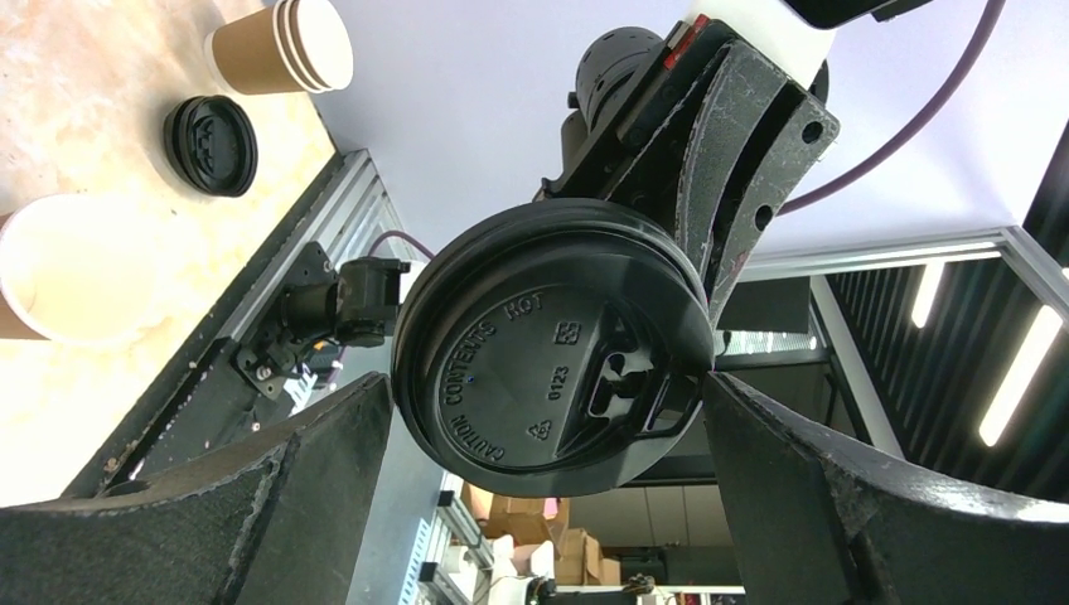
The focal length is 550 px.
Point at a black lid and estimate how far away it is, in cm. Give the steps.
Location: (209, 138)
Opposite edges: (211, 97), (211, 194)
Apparent size = 194 − 97 = 97 px
True size ≈ 9.0 cm
Depth = focal length × true size ÷ apparent size = 550 × 9.0 ÷ 97 = 51.0 cm
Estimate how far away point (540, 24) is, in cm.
68.5
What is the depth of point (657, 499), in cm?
447.1
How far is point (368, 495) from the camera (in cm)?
12.9
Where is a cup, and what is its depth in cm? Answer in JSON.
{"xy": [80, 267], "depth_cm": 36.9}
